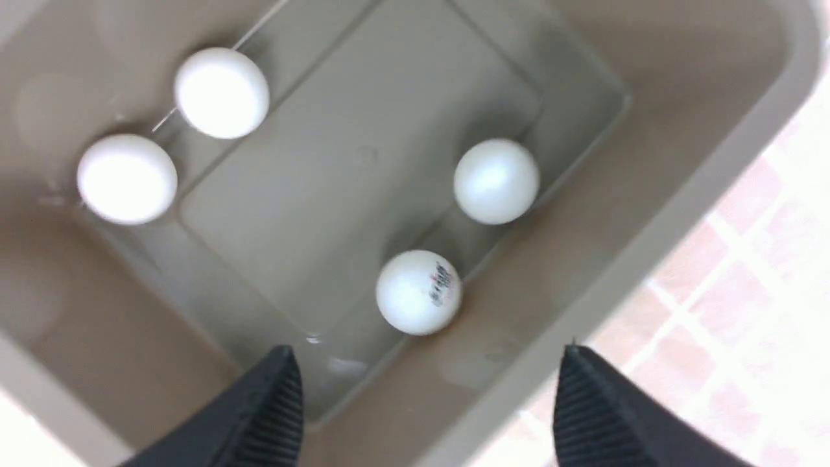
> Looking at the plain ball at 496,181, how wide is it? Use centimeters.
4.0 centimeters
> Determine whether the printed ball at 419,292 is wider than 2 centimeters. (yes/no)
yes
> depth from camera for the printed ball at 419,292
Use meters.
0.263 meters
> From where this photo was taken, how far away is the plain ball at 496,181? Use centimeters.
26.5 centimeters
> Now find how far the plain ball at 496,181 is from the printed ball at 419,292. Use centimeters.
6.1 centimeters
